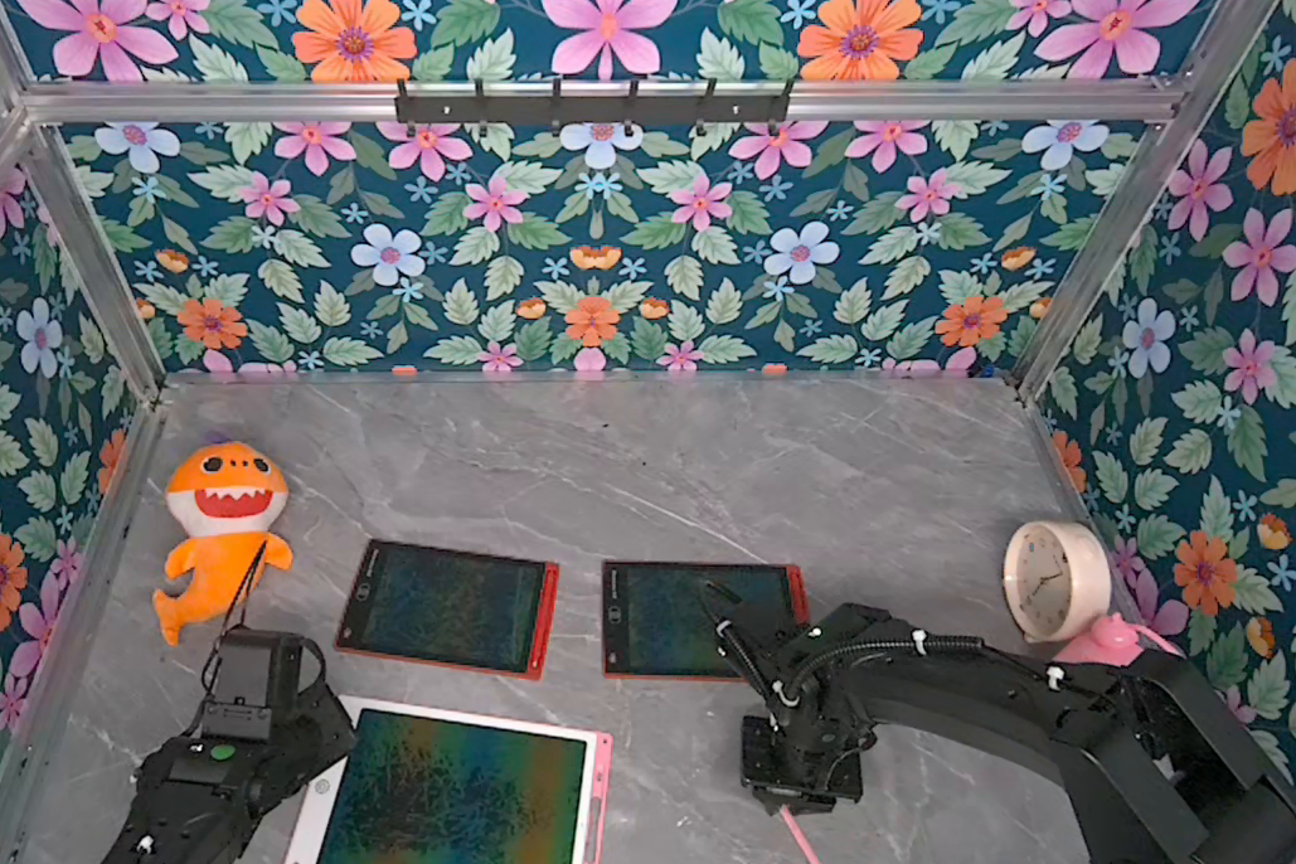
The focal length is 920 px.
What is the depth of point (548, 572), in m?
1.035
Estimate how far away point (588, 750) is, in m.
0.907
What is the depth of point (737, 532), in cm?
107.6
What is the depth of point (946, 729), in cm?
57.9
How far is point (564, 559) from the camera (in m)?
1.052
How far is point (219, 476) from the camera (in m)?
1.012
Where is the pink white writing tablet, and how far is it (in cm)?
(496, 818), 86.6 cm
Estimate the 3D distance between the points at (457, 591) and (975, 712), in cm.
59.0
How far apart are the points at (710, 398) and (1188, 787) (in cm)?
77.4
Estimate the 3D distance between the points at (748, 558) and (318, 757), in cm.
53.0
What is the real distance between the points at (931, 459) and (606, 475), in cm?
40.7
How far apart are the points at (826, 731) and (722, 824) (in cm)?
20.0
